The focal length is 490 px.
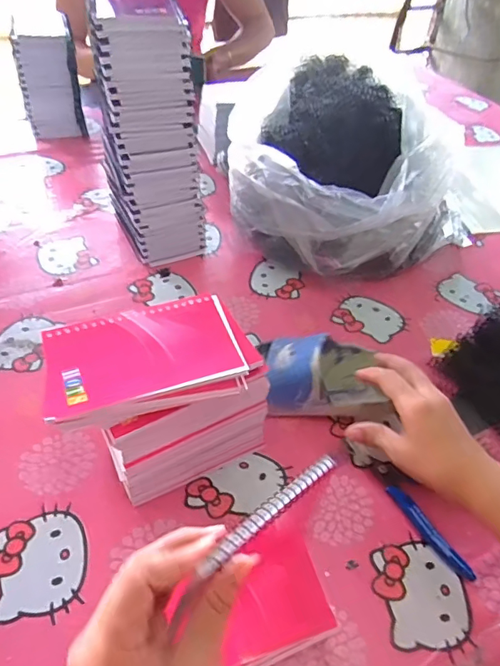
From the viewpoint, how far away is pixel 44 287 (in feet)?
2.011

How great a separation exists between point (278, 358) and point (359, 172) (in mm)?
260

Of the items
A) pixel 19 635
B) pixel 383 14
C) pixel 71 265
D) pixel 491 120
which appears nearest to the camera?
pixel 19 635

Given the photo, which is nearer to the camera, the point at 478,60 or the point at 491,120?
the point at 491,120

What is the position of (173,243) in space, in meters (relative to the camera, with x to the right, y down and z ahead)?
(-0.103, -0.119, 0.649)

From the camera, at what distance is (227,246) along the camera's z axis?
0.698 meters

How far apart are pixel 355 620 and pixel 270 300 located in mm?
364

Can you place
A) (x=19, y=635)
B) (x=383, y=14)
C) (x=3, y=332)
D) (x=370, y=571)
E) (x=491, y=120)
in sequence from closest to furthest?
(x=19, y=635) < (x=370, y=571) < (x=3, y=332) < (x=491, y=120) < (x=383, y=14)

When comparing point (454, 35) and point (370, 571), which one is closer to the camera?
point (370, 571)

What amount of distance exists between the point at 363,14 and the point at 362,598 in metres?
2.147

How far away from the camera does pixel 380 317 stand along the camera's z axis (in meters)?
0.608

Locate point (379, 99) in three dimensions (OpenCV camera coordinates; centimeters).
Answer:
(16.3, -29.4, 61.2)

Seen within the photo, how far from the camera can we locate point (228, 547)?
0.822 ft

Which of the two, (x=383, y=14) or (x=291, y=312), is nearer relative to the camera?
(x=291, y=312)

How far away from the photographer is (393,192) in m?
0.550

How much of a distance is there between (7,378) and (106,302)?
5.79 inches

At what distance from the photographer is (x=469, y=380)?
20.77 inches

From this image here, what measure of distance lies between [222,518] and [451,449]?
0.655ft

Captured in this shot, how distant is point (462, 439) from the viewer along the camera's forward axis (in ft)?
1.267

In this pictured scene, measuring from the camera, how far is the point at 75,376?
1.097 feet

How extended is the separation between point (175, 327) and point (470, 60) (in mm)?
2254

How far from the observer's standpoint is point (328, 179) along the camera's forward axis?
0.596m

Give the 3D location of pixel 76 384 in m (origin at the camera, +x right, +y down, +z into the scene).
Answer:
(-0.118, 0.035, 0.330)
